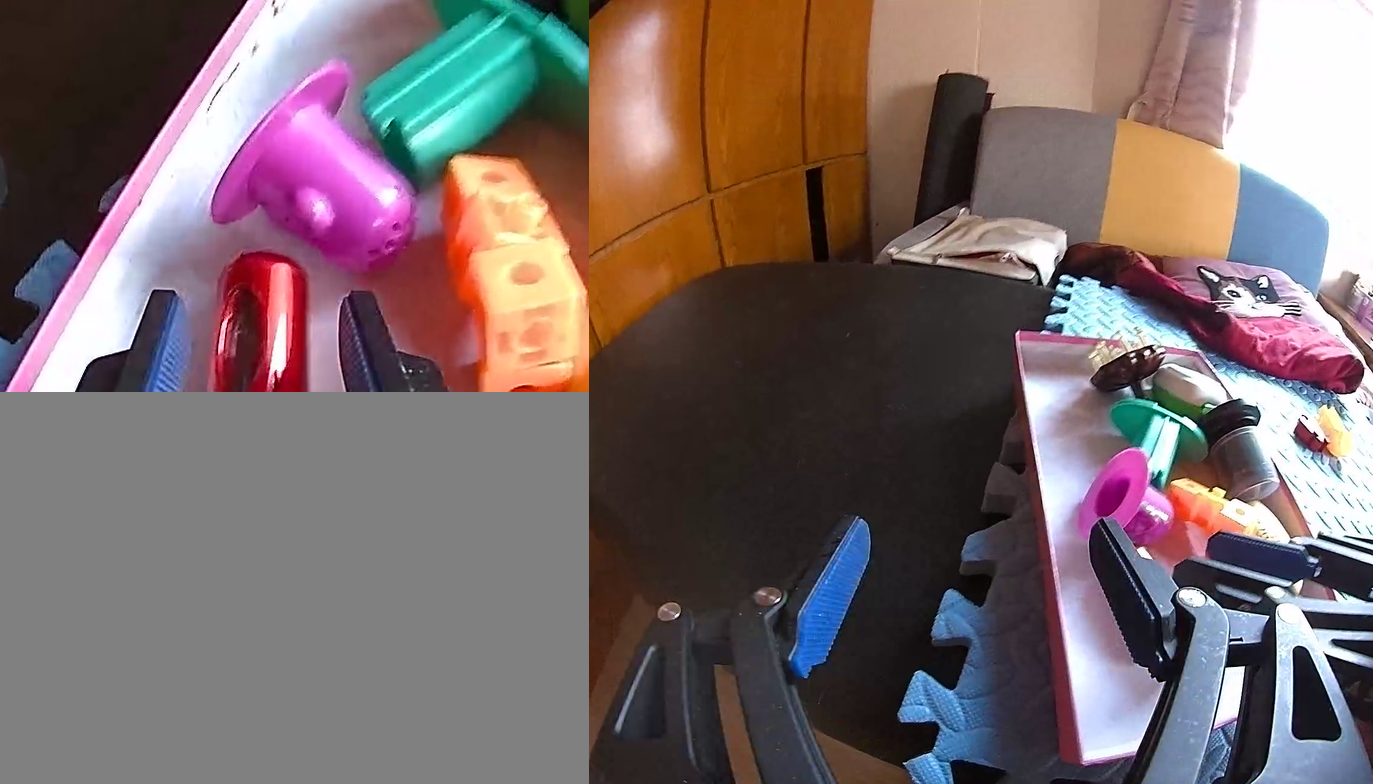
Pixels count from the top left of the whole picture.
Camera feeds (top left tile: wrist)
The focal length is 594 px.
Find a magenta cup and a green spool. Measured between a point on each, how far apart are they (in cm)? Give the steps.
Magenta cup: at (324, 190), depth ≈ 14.9 cm
Green spool: at (478, 84), depth ≈ 15.6 cm
Gap in the image plane ≈ 5.3 cm
Depth gap = 15.6 - 14.9 = 0.7 cm
Total distance = sqrt(gap in the image plane^2 + depth gap^2) = sqrt(5.3^2 + 0.7^2) = 5.3 cm
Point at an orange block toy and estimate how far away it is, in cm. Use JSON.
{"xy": [512, 296], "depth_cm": 10.8}
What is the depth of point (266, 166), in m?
0.151
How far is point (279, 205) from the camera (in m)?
0.154
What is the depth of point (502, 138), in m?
0.177
